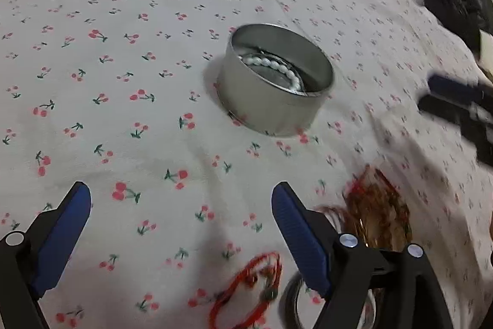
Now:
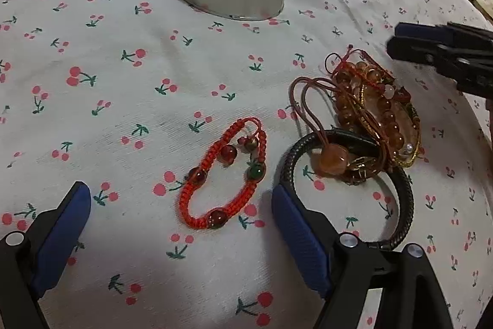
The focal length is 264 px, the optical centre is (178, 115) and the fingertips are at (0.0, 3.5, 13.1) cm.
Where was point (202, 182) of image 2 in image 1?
[227, 301]
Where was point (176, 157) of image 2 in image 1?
[208, 278]
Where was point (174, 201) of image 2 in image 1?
[205, 315]
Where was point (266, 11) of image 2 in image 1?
[299, 126]
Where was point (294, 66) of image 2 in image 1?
[316, 194]
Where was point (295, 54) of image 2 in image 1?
[319, 180]
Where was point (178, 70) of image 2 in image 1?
[216, 197]
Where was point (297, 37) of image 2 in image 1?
[323, 159]
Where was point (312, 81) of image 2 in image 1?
[329, 209]
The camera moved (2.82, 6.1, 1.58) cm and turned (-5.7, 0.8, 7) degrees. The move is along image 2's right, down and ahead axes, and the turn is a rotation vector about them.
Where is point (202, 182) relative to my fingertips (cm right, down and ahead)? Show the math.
Same point in image 1: (227, 301)
Lens distortion: too large to triangulate
Depth ≈ 11.9 cm
Right of the camera = (x - centre x) × depth / focal length = (202 - 178) × 11.9 / 264 = 1.1 cm
Down from the camera = (y - centre y) × depth / focal length = (182 - 115) × 11.9 / 264 = 3.0 cm
Offset = (right, down, depth) - fingertips = (1.1, 3.0, 11.9) - (0.0, 3.5, 13.1) = (1.1, -0.5, -1.2) cm
If I closed now, would that point be between the fingertips? yes
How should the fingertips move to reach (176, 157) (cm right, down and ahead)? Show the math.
Same point in image 1: (208, 278)
Lens distortion: too large to triangulate
Depth ≈ 12.7 cm
Right of the camera = (x - centre x) × depth / focal length = (176 - 178) × 12.7 / 264 = -0.1 cm
Down from the camera = (y - centre y) × depth / focal length = (157 - 115) × 12.7 / 264 = 2.0 cm
Offset = (right, down, depth) - fingertips = (-0.1, 2.0, 12.7) - (0.0, 3.5, 13.1) = (-0.1, -1.5, -0.4) cm
If I closed now, would that point be between the fingertips? maybe
